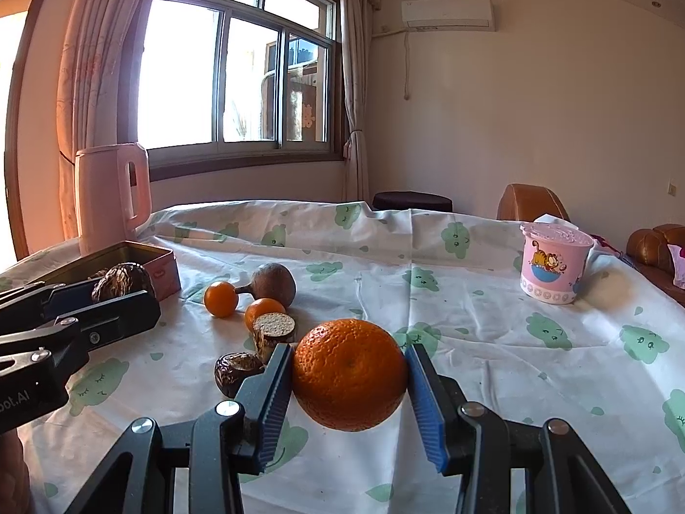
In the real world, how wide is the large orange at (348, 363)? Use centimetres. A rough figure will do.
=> About 4 centimeters across.
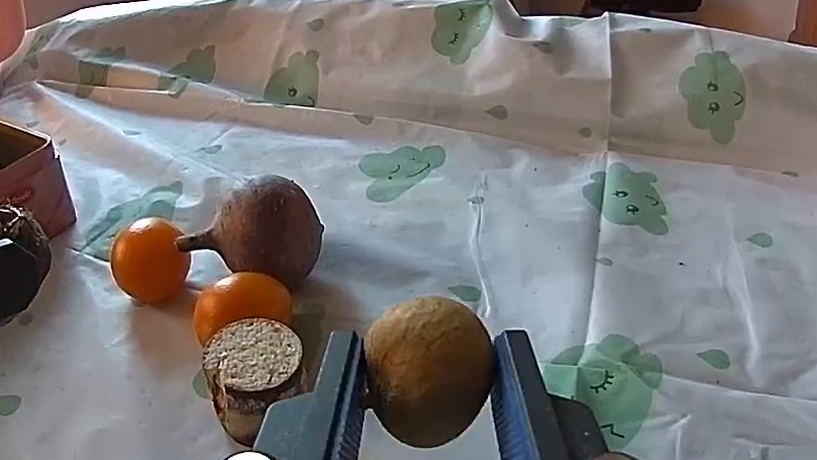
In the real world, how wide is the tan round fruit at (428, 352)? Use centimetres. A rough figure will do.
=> About 2 centimeters across.
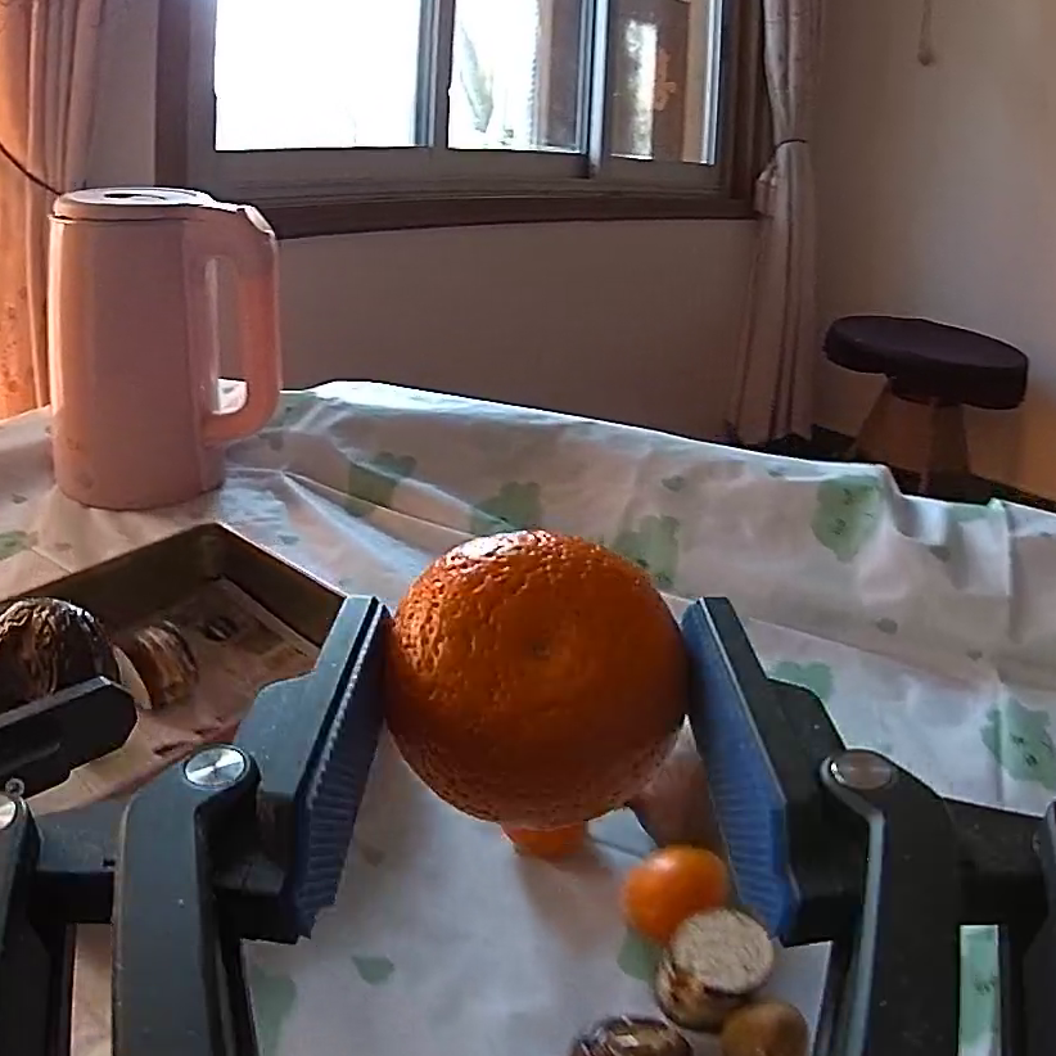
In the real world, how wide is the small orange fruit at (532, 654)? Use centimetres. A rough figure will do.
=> About 4 centimeters across.
